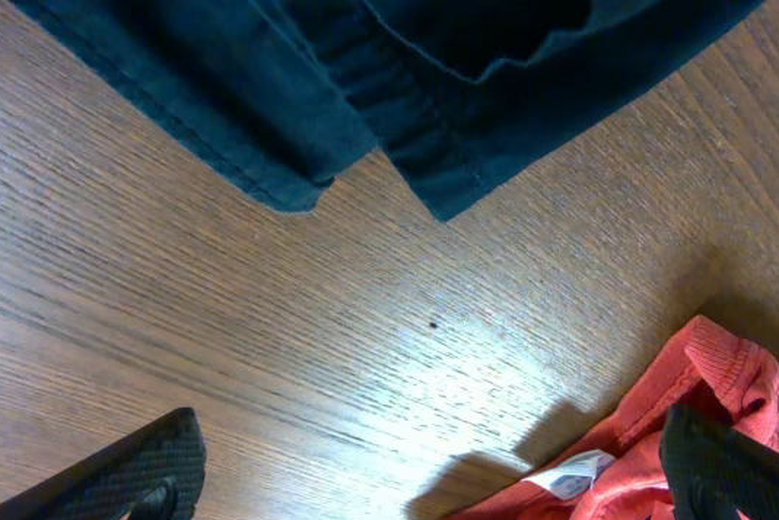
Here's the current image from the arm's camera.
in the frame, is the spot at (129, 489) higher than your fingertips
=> No.
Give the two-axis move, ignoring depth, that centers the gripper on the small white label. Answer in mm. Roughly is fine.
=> 58 mm right, then 100 mm down.
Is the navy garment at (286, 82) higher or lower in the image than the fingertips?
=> Higher.
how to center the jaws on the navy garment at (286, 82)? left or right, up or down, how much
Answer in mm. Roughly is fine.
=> 27 mm left, then 64 mm up.
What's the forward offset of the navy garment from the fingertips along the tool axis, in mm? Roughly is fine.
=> Approximately 25 mm.
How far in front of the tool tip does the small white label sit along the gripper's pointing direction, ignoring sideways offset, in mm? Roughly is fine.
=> Approximately 71 mm.
